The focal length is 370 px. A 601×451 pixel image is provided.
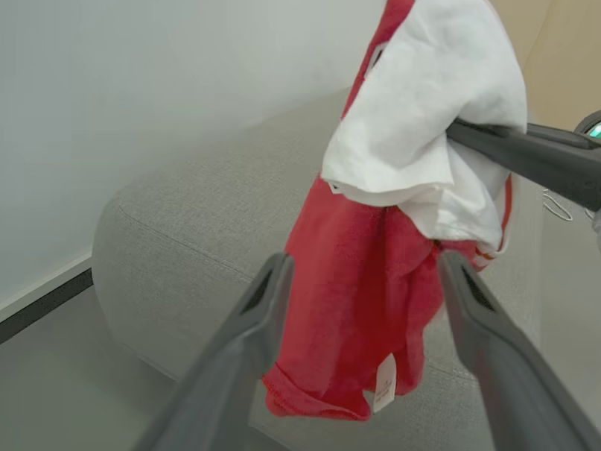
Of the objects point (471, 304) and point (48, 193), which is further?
point (48, 193)

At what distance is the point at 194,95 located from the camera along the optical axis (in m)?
0.835

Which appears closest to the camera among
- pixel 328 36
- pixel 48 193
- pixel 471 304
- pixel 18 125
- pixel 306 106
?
pixel 471 304

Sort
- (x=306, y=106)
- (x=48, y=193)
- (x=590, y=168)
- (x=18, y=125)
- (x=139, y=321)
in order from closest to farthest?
1. (x=590, y=168)
2. (x=139, y=321)
3. (x=18, y=125)
4. (x=48, y=193)
5. (x=306, y=106)

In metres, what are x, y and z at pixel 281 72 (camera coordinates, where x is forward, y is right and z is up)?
(1.072, -0.049, 0.438)

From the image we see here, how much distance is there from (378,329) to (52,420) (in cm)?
60.7

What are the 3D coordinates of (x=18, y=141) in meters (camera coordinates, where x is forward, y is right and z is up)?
(0.583, -0.405, 0.122)

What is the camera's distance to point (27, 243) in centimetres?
65.2

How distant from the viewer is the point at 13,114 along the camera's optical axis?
22.16 inches

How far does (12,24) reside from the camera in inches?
20.43

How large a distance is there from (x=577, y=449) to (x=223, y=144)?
569mm

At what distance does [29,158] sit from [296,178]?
0.416 metres

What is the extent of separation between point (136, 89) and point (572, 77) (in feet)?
4.740

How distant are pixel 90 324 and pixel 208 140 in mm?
466

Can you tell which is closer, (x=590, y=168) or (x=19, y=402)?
(x=590, y=168)

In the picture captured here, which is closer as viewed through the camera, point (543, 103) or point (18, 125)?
point (18, 125)

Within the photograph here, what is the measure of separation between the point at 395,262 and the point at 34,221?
2.213ft

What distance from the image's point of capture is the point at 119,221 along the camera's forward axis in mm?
473

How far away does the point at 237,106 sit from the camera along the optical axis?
97.4 cm

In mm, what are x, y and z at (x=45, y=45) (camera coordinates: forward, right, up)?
(560, -356, 252)

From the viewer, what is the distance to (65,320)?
0.717 meters

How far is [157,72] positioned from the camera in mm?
734

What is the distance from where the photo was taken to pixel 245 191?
1.570 feet
